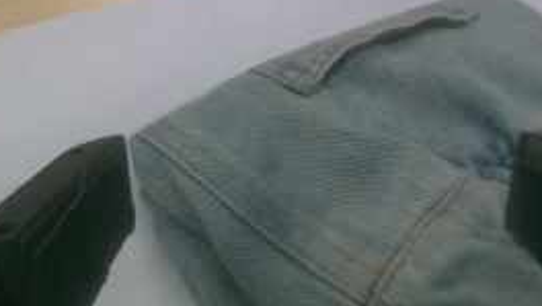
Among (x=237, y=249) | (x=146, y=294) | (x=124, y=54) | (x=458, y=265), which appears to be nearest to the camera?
(x=458, y=265)

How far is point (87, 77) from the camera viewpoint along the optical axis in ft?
0.713

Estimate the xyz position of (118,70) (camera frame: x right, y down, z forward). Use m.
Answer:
(-0.076, -0.041, 0.221)

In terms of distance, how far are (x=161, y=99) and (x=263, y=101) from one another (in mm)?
72

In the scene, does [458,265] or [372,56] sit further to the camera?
[372,56]

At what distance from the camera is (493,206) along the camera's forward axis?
0.426 feet

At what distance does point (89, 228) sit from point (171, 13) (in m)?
0.193

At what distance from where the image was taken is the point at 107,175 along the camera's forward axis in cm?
8.6

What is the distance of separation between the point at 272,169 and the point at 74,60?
0.444ft

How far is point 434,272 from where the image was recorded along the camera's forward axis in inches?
4.62

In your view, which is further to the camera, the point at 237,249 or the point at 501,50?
the point at 501,50

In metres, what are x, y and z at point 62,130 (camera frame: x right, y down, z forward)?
(-0.093, -0.010, 0.200)

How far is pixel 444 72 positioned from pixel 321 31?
0.319ft

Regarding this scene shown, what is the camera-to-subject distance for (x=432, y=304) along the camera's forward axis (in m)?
0.113

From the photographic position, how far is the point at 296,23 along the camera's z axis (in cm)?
25.0

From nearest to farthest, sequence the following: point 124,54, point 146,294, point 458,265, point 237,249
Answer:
point 458,265 → point 237,249 → point 146,294 → point 124,54

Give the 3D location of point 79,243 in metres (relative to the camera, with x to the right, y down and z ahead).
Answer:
(-0.032, 0.015, 0.075)

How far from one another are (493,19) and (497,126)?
0.060 metres

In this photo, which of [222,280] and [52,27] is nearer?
[222,280]

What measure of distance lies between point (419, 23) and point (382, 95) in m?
0.042

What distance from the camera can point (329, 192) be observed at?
5.51 inches

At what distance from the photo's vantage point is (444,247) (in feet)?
0.395

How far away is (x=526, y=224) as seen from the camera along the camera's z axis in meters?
0.086
